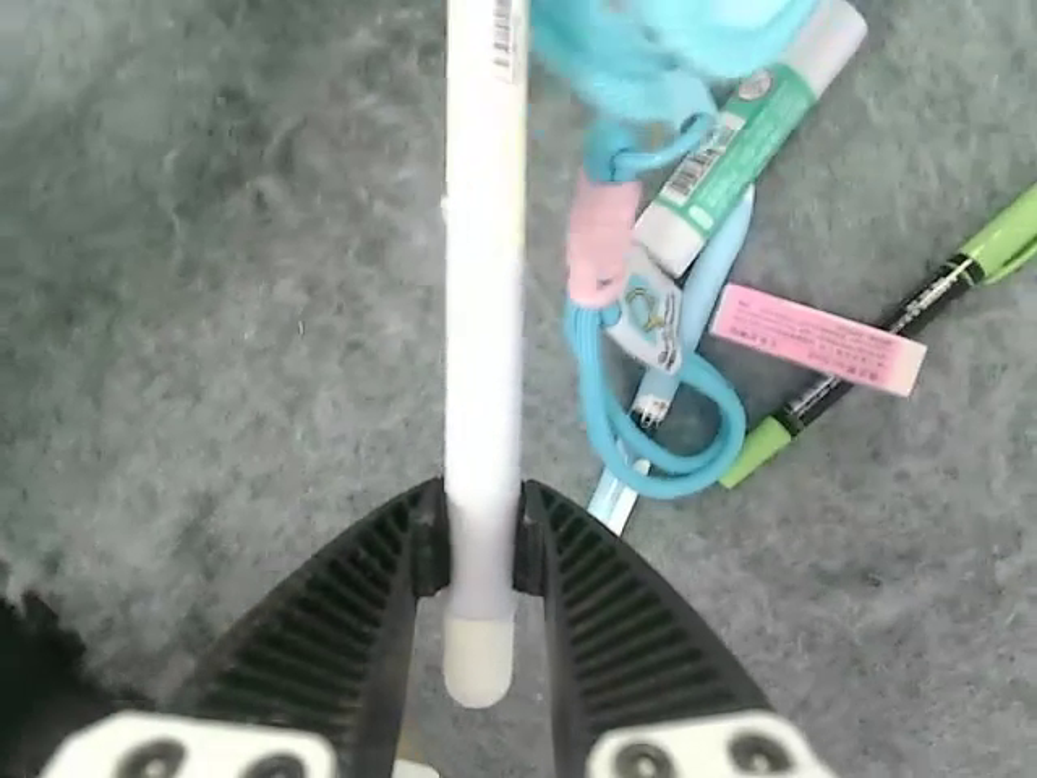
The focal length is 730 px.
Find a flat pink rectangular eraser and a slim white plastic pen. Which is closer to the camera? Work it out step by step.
Flat pink rectangular eraser: at (819, 339), depth ~ 21.2 cm
Slim white plastic pen: at (483, 292), depth ~ 12.2 cm
Compare the depths: 12.2 < 21.2
Closer to the camera: slim white plastic pen
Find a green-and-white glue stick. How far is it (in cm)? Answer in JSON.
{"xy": [746, 132], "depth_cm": 20.1}
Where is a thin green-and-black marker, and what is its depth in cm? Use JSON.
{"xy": [972, 261], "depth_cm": 22.3}
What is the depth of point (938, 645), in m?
0.256
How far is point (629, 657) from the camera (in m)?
0.092
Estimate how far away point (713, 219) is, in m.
0.203
